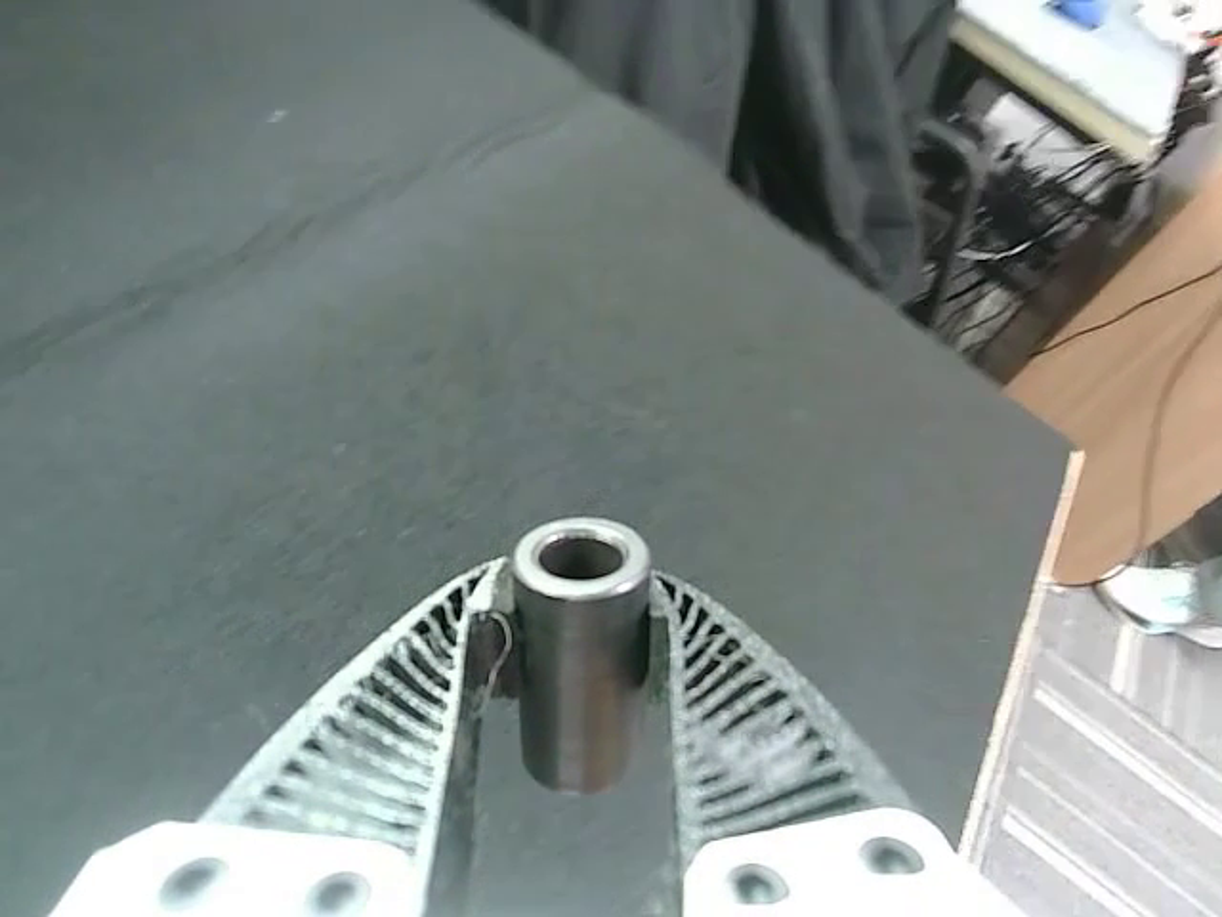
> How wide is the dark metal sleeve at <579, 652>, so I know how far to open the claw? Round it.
Around 0.02 m, I'd say.
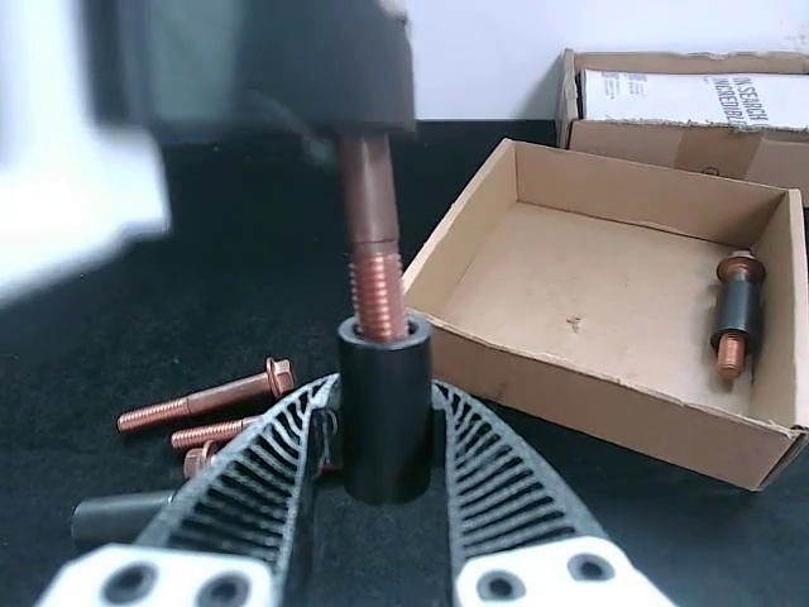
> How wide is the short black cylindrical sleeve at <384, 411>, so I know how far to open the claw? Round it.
Around 0.02 m, I'd say.
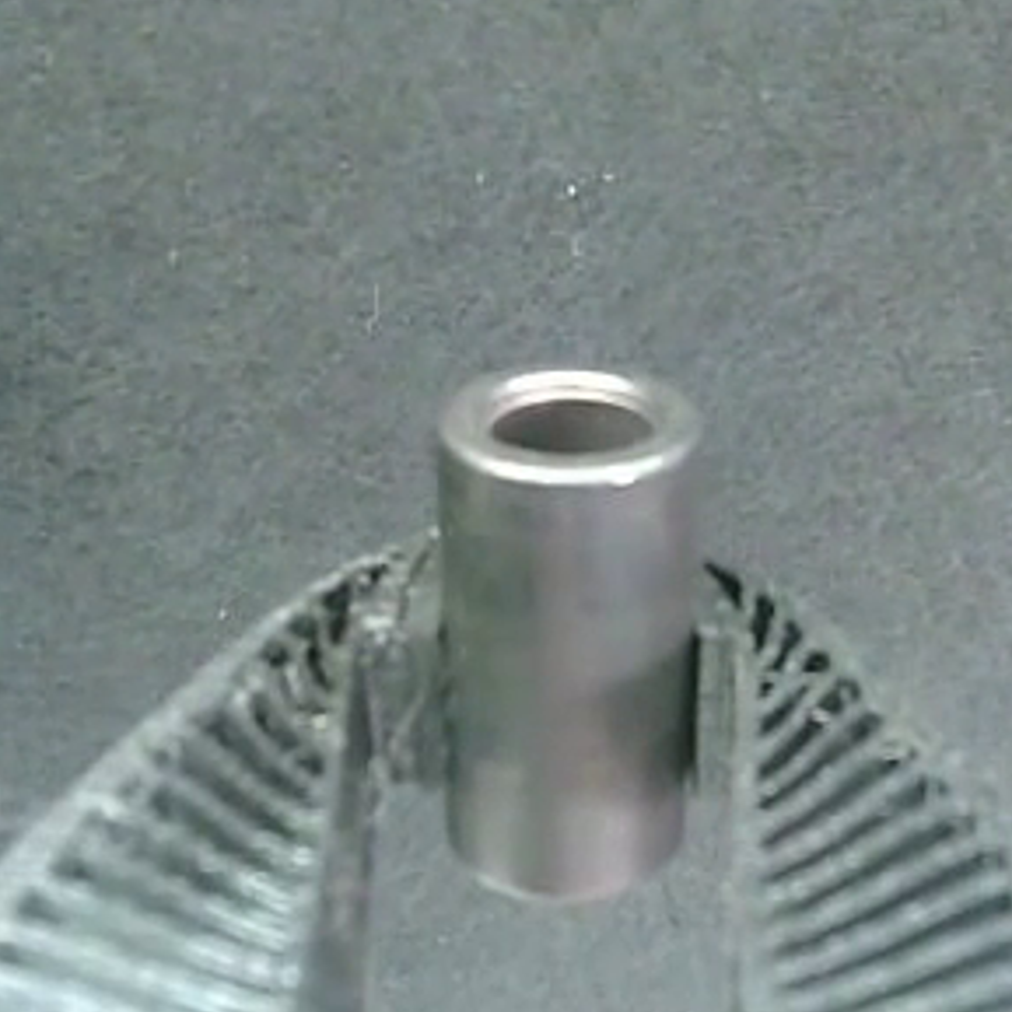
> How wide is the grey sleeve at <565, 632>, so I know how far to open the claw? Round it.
Around 0.02 m, I'd say.
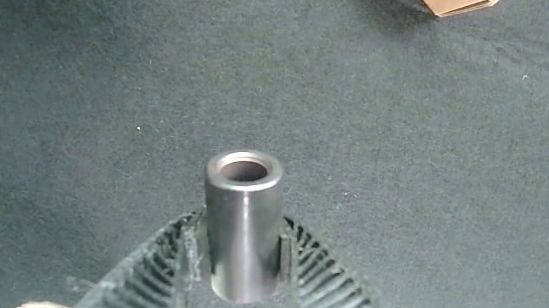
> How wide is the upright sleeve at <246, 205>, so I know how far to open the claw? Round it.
Around 0.02 m, I'd say.
